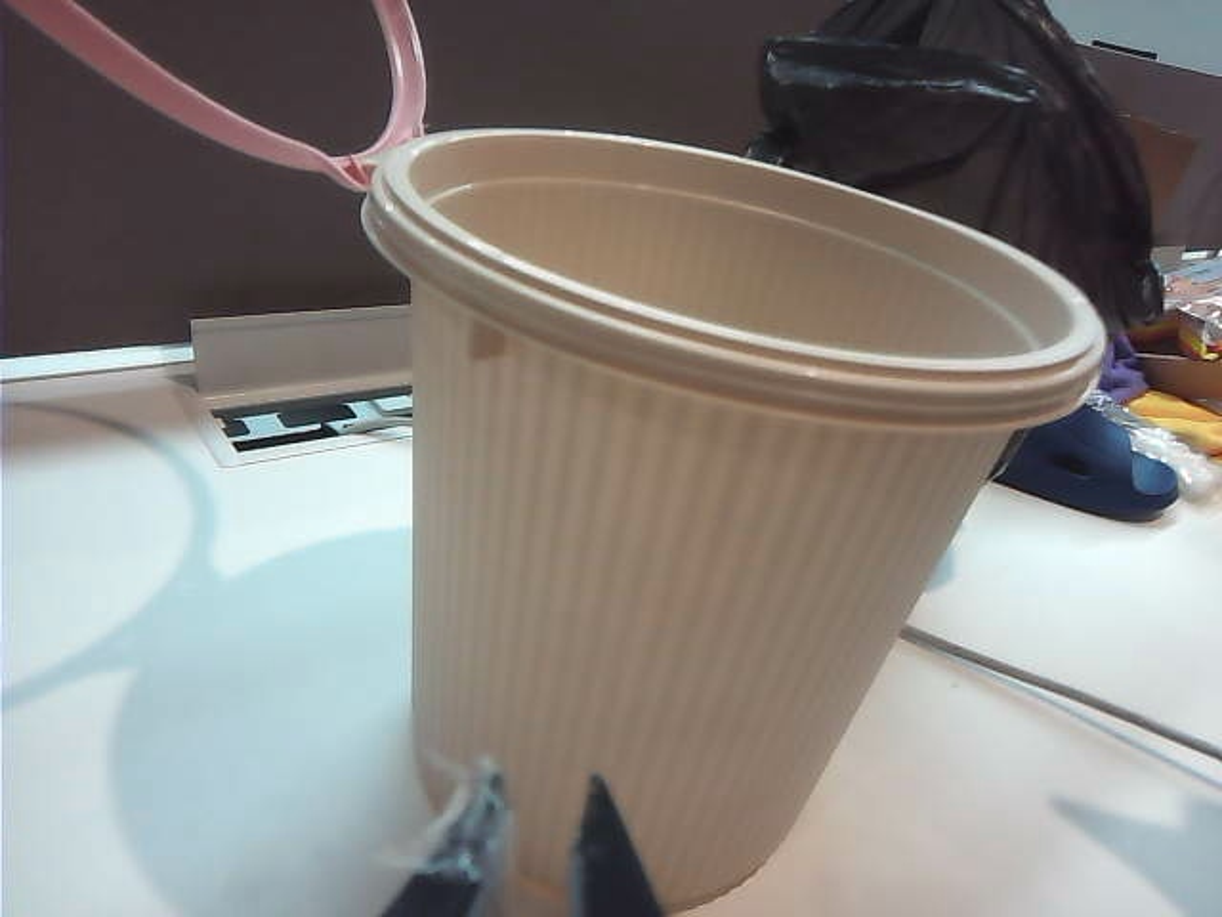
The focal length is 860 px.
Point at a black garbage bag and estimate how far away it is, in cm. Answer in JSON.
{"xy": [961, 109], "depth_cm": 41.7}
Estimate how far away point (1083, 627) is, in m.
0.59
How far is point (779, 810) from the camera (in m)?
0.35
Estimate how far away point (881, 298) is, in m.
0.39
